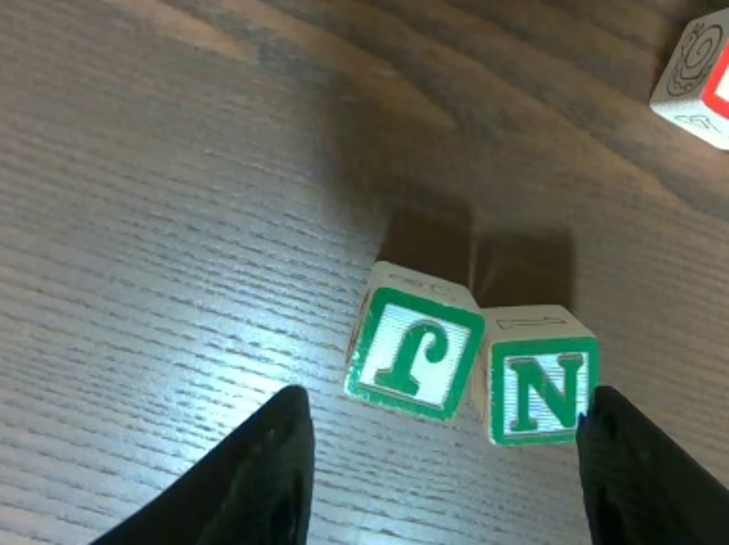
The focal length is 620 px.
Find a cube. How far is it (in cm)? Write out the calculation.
Pixel: (419, 334)
Opposite edges: (356, 326), (472, 360)
Apparent size = sqrt((472 - 356)^2 + (360 - 326)^2) = 121 px
True size: about 3.1 cm
Depth = focal length * true size / apparent size = 620 * 3.1 / 121 = 15.9 cm
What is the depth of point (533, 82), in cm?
18.2
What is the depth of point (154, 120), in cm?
17.1
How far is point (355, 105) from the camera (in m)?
0.18
